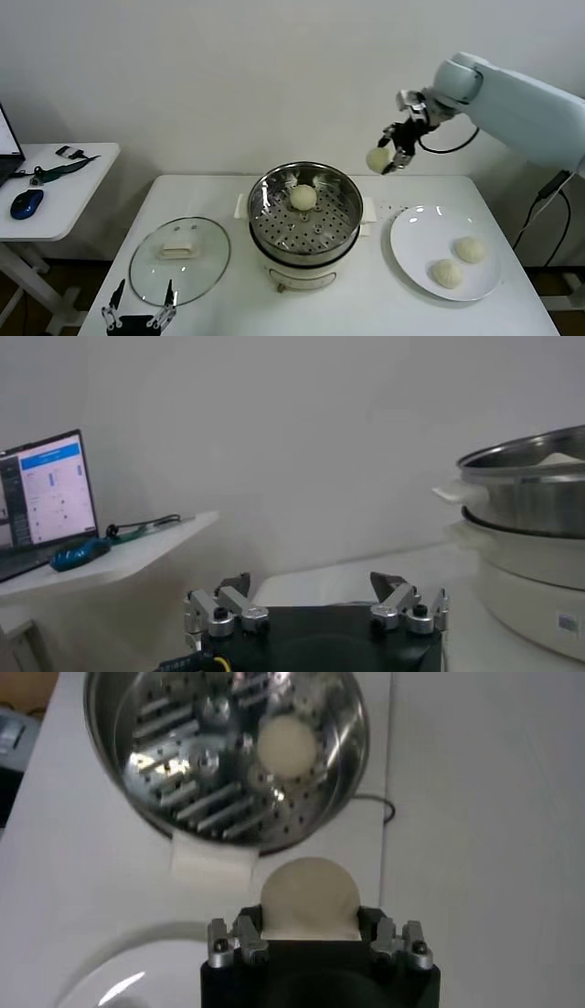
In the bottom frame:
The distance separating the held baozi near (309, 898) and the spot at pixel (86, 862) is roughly 395 mm.
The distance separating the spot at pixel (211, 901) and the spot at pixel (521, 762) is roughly 802 mm.
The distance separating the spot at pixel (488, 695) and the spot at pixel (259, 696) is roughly 672 mm.
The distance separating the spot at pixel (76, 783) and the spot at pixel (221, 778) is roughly 267 mm.
